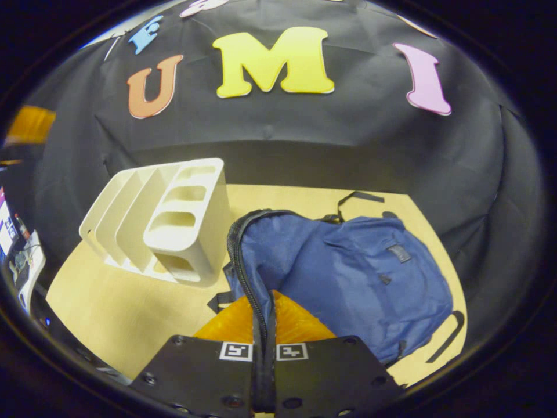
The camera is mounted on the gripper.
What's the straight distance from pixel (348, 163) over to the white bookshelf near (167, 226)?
About 551 mm.

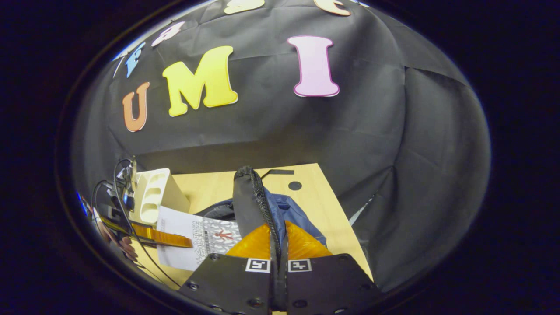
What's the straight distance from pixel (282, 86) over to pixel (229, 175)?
About 509 mm.

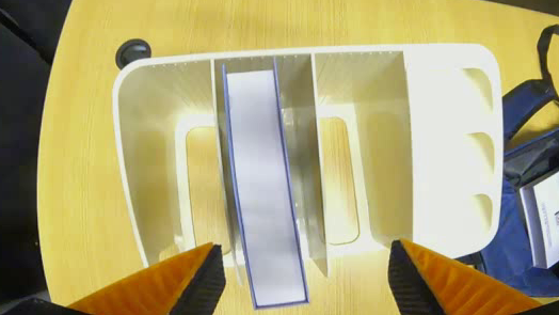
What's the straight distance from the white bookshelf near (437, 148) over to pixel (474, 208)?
About 87 mm.

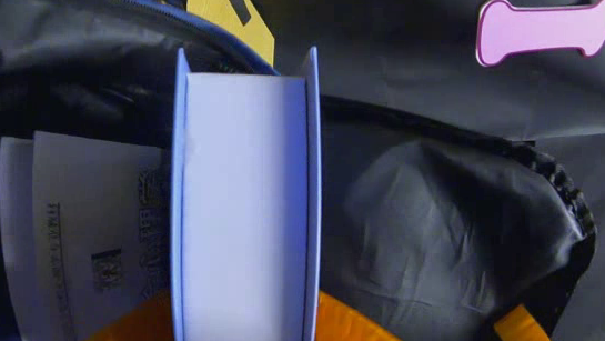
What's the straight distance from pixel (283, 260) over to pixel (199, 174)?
About 37 mm.

